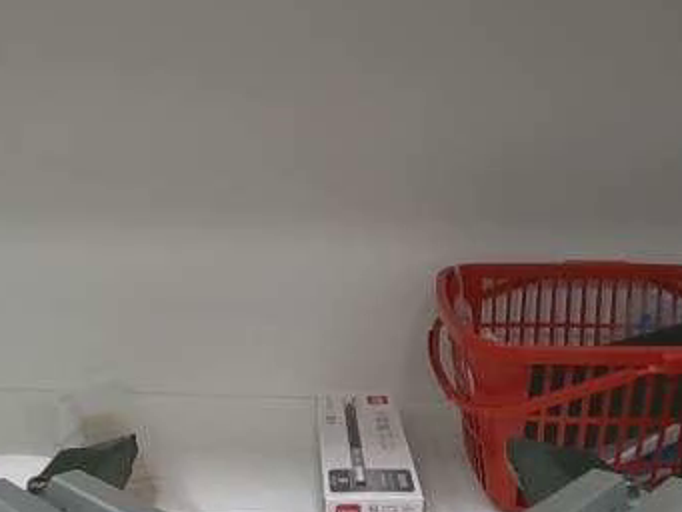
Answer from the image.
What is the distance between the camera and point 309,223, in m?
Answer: Approx. 0.601 meters
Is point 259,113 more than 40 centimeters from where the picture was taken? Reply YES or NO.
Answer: YES
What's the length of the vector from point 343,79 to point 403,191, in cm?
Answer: Approx. 9.4 centimeters
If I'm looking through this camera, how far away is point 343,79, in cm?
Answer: Approx. 57.4 centimeters
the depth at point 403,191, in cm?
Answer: Approx. 59.4 centimeters
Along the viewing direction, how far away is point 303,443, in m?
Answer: Approx. 0.561 meters
